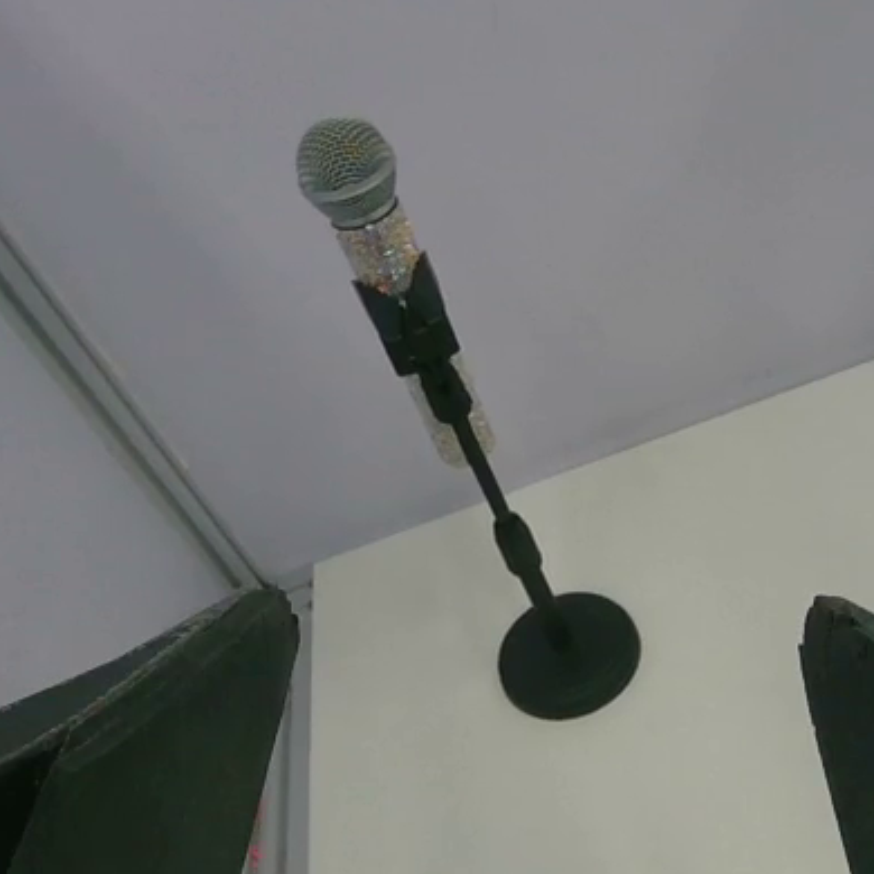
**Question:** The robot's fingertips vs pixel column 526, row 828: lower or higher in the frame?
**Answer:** higher

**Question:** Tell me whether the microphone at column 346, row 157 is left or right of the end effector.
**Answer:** left

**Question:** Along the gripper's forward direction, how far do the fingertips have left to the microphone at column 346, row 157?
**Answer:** about 33.1cm

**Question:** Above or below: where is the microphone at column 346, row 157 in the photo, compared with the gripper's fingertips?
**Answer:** above

